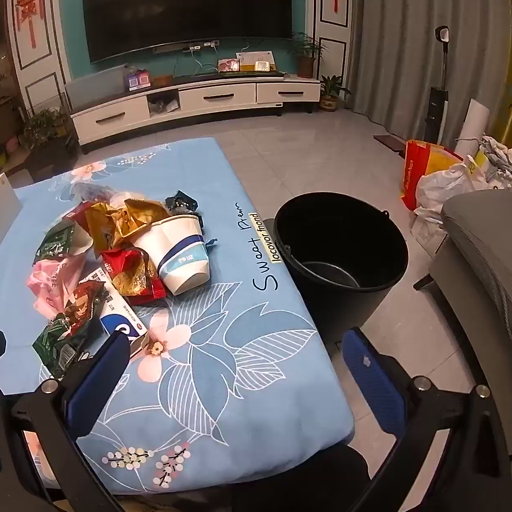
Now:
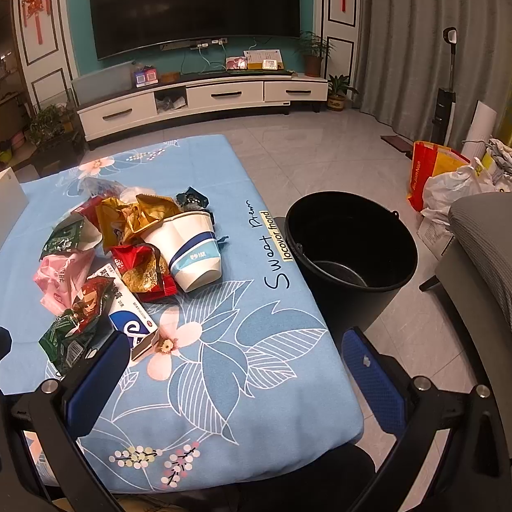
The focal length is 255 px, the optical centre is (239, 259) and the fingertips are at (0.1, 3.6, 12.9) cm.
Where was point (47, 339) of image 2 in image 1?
[40, 343]
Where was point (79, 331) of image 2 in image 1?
[71, 335]
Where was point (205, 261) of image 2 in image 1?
[193, 264]
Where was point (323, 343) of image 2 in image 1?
[311, 344]
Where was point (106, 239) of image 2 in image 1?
[96, 243]
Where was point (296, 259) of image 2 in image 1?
[284, 261]
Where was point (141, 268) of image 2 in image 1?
[131, 272]
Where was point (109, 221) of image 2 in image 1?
[99, 226]
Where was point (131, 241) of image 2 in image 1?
[121, 245]
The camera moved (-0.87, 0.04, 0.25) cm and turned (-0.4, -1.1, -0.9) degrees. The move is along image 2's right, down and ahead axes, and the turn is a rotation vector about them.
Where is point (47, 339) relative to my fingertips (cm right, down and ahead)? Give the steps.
In image 1: (40, 343)
Lens distortion: too large to triangulate
Estimated depth: about 20.7 cm
Right of the camera: about -20.8 cm
Down from the camera: about 8.7 cm
Offset = (right, down, depth) - fingertips = (-20.8, 8.7, 20.7) - (0.1, 3.6, 12.9) = (-20.9, 5.1, 7.8) cm
Between the fingers? no
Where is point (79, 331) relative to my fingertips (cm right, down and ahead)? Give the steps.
In image 1: (71, 335)
Lens distortion: too large to triangulate
Estimated depth: about 22.7 cm
Right of the camera: about -17.3 cm
Down from the camera: about 7.9 cm
Offset = (right, down, depth) - fingertips = (-17.3, 7.9, 22.7) - (0.1, 3.6, 12.9) = (-17.4, 4.3, 9.8) cm
Between the fingers? no
